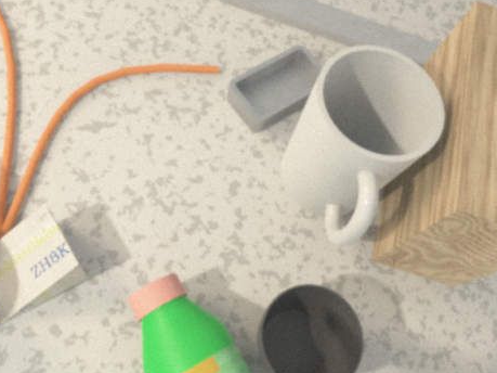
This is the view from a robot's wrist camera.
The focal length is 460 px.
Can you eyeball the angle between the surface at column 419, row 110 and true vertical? Approximately 2 degrees.
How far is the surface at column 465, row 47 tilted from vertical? Approximately 0 degrees.
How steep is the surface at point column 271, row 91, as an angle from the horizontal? Approximately 0 degrees.
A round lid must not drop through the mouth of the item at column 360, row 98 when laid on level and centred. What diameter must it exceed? Approximately 6 centimetres.
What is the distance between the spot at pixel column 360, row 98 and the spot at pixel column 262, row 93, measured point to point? Approximately 8 centimetres.
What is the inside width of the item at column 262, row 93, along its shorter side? Approximately 3 centimetres.
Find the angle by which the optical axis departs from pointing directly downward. Approximately 26 degrees.
